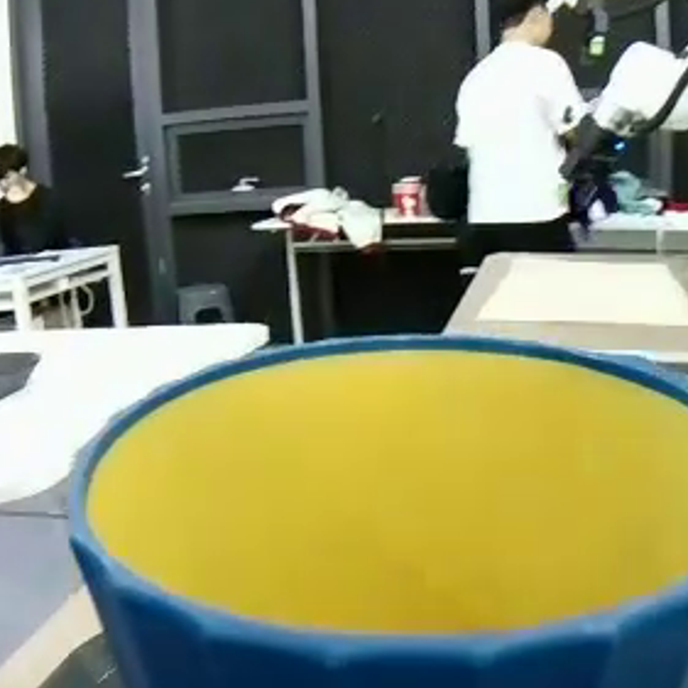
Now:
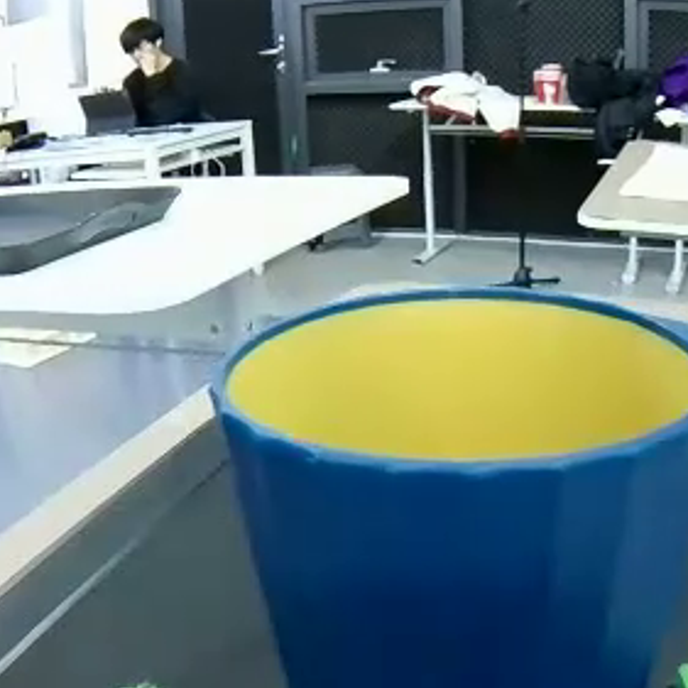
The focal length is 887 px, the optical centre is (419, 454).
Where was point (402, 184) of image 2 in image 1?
[263, 332]
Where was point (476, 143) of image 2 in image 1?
[339, 259]
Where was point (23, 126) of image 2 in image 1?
out of view
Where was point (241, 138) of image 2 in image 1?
[108, 263]
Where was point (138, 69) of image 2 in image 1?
[4, 198]
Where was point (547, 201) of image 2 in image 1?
[413, 313]
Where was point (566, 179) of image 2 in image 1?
[430, 289]
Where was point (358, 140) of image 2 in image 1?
[224, 260]
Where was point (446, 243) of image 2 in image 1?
hidden
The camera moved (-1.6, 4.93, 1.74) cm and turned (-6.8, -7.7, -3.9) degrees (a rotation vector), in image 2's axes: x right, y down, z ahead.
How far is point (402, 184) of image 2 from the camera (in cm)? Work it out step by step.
Same point in image 1: (263, 332)
Lens distortion: too large to triangulate
Estimated depth: about 111.0 cm
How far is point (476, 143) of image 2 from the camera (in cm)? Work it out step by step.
Same point in image 1: (339, 259)
Lens distortion: too large to triangulate
Estimated depth: about 436.3 cm
